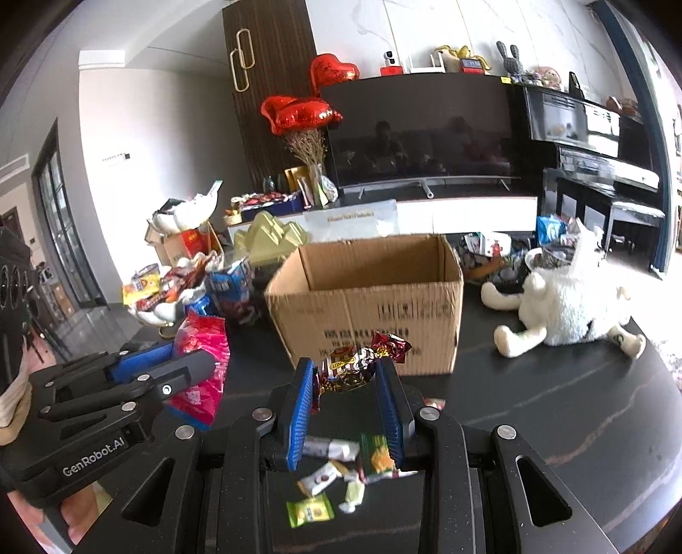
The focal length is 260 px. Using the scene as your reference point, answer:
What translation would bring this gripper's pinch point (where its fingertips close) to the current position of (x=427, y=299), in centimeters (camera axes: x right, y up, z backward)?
(8.7, 3.0, -14.2)

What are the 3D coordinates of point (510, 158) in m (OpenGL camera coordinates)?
(1.075, 0.878, -1.297)

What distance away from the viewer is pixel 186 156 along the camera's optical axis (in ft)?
7.361

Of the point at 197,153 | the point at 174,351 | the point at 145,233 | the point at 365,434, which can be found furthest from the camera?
the point at 197,153

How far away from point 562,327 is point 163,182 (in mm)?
2976

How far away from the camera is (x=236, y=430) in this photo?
6.8 cm

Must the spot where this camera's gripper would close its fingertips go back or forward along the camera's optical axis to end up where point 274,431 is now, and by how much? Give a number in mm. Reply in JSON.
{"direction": "back", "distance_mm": 55}

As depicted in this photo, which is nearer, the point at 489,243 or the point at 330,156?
the point at 489,243

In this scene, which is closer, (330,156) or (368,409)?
(368,409)

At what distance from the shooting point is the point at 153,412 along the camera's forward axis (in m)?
0.082

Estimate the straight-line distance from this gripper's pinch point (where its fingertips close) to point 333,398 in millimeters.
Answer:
239

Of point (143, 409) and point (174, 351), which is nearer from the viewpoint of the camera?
point (143, 409)

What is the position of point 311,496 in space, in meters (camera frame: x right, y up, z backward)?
(-0.036, -0.219, -0.221)

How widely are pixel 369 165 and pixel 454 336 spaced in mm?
1509

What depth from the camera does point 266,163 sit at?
5.543 feet

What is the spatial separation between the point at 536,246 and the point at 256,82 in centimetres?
218.0

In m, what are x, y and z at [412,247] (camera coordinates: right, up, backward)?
(0.105, 0.071, -0.394)

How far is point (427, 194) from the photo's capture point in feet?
4.464

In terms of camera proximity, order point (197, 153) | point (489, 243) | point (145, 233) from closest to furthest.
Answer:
point (489, 243), point (145, 233), point (197, 153)

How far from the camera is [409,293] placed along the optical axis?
271mm

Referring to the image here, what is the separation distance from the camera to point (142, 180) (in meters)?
1.732

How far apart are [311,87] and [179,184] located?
179.2cm

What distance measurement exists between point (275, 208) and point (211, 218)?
1.761 m

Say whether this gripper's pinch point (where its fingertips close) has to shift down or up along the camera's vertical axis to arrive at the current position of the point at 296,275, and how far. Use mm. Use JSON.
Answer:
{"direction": "up", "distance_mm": 66}

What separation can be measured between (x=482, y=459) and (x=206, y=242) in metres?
2.925

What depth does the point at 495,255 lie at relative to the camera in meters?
0.470

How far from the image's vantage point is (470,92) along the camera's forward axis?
111.3 centimetres
